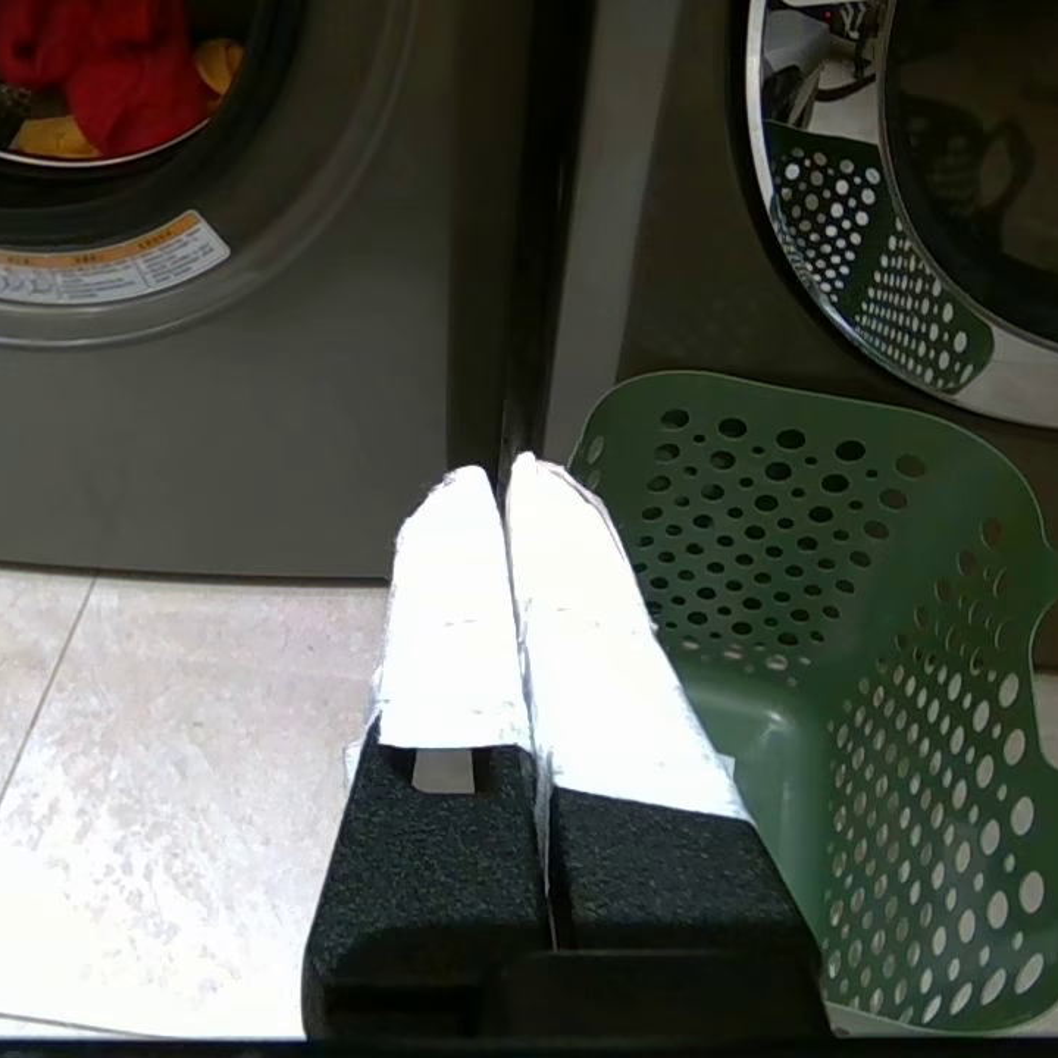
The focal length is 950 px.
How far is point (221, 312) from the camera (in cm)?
65.5
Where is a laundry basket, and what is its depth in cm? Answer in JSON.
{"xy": [853, 575], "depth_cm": 69.6}
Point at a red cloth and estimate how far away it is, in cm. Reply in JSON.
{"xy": [102, 49], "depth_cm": 73.4}
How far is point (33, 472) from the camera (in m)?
0.794
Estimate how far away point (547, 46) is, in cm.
54.2
